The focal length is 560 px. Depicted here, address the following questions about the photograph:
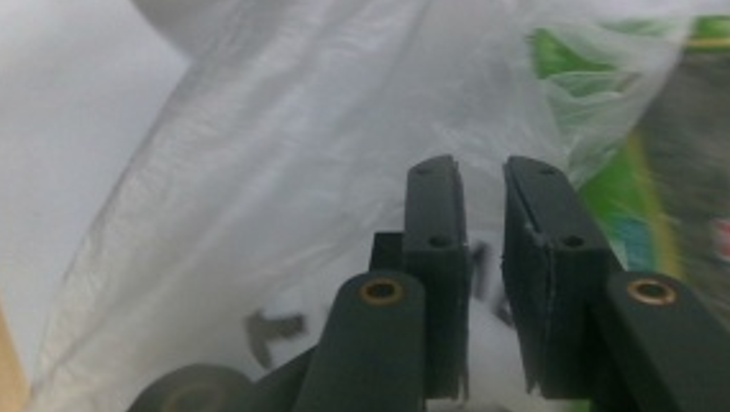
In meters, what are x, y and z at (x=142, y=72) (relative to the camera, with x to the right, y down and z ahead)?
(-0.089, -0.054, 0.232)

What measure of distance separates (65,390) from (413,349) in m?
0.144

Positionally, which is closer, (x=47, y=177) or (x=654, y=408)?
(x=654, y=408)

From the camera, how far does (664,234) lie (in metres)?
0.130

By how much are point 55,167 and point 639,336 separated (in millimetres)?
220

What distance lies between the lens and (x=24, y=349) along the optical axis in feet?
0.628

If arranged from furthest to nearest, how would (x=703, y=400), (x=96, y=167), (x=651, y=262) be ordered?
(x=96, y=167)
(x=651, y=262)
(x=703, y=400)

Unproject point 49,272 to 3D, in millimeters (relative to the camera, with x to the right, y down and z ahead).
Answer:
(-105, 22, 201)

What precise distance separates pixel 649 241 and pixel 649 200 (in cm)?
1.3

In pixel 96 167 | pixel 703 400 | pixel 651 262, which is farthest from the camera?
pixel 96 167

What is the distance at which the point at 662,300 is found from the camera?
6.6 cm

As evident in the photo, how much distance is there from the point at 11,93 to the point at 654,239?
252 millimetres

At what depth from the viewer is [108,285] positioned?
17.2 cm

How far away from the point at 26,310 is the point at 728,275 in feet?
0.693

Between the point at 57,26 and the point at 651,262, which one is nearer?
the point at 651,262

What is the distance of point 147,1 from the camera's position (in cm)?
25.0

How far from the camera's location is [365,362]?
6.1cm

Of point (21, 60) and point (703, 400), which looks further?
point (21, 60)

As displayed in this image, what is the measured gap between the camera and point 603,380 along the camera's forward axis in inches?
2.65

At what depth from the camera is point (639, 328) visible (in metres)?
0.060

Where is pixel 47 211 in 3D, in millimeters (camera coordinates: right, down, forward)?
(-113, 1, 213)

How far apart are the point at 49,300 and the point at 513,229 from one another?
165 millimetres

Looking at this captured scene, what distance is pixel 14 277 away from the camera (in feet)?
0.672
